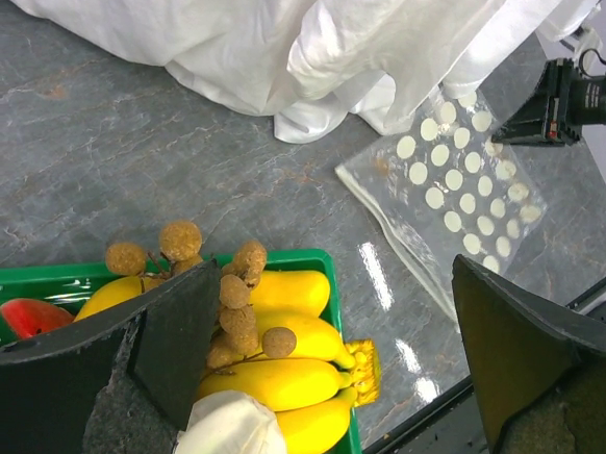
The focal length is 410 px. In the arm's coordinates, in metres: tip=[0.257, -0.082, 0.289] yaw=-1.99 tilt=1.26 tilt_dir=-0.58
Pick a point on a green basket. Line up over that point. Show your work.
Green basket: pixel (68, 285)
Going straight down, the gripper lands at: (244, 310)
Offset right in the picture ≈ -0.115 m
Offset up in the picture ≈ 0.022 m
Picture right, in the arm's axes = (cos(yaw), sin(yaw)) = (cos(-1.99), sin(-1.99)) = (-0.407, -0.913)
Picture up, in the arm's axes = (-sin(yaw), cos(yaw)) = (0.913, -0.407)
Move = offset right × picture right + offset up × picture up = -0.115 × (-0.407, -0.913) + 0.022 × (0.913, -0.407) = (0.067, 0.096) m
Goal = tip + move = (0.257, -0.082) + (0.067, 0.096) = (0.324, 0.014) m
Distance to move = √(0.067² + 0.096²) = 0.117 m
Lined up before moving (within 0.02 m)? 0.117 ≥ 0.02, so no
